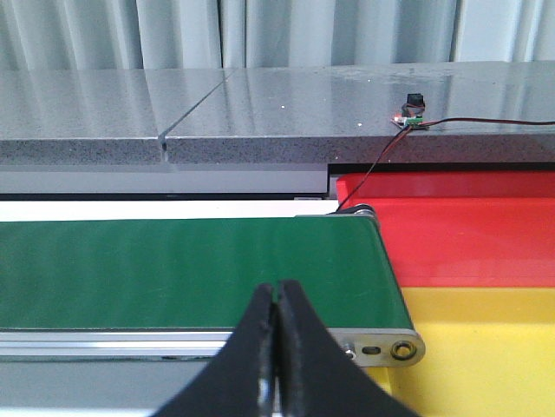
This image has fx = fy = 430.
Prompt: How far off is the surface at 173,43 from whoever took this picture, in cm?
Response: 119.6 cm

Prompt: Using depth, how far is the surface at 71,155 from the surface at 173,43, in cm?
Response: 71.3 cm

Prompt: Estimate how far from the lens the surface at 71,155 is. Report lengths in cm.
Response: 58.8 cm

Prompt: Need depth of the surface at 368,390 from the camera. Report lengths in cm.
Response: 6.7 cm

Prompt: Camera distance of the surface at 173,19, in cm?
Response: 116.4 cm

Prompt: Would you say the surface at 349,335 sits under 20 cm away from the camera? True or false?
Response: false

